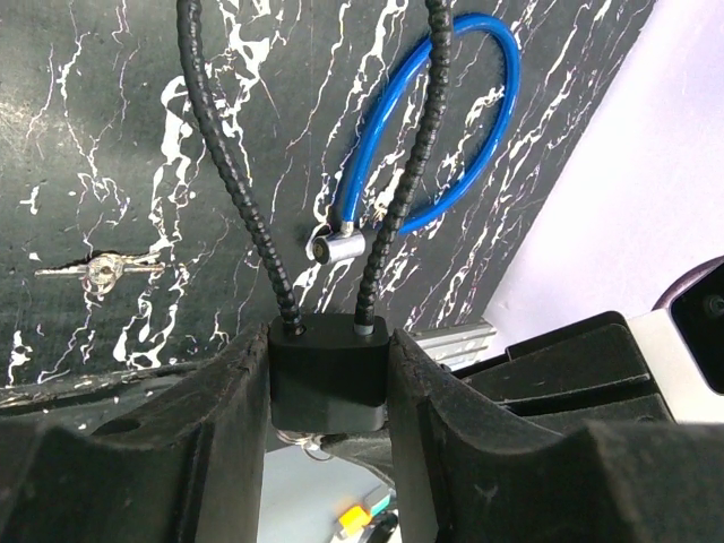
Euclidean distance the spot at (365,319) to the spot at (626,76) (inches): 25.3
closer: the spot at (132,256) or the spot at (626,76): spot at (132,256)
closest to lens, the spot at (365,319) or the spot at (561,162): spot at (365,319)
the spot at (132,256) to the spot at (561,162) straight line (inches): 21.4
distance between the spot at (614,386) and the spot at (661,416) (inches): 0.7
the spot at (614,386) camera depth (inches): 7.3
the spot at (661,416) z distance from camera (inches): 6.8
